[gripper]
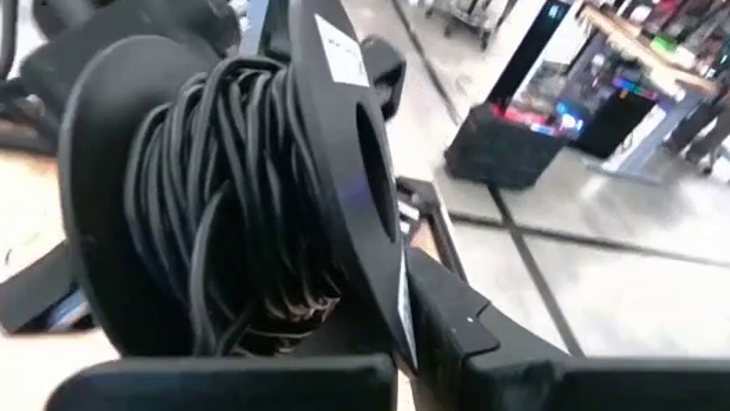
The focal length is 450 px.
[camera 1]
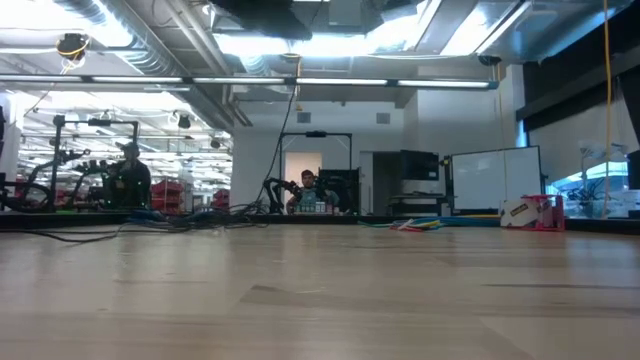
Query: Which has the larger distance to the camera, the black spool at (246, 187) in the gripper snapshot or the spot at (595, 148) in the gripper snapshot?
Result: The spot at (595, 148) in the gripper snapshot
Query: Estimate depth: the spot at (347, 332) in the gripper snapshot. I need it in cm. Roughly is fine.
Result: ~7 cm
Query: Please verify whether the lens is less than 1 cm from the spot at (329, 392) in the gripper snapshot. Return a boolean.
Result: False
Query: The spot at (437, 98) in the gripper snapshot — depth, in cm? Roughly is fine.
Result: ~312 cm
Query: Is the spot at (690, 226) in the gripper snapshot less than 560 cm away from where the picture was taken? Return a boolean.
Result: True
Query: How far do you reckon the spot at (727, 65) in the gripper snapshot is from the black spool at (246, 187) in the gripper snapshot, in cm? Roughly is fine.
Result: ~363 cm
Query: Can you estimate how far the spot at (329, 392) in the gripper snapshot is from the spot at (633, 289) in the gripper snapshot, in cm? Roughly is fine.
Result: ~255 cm
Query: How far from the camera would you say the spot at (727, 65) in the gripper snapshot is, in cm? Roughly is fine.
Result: ~277 cm
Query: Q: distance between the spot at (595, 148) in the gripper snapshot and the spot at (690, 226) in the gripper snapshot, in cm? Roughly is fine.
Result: ~76 cm
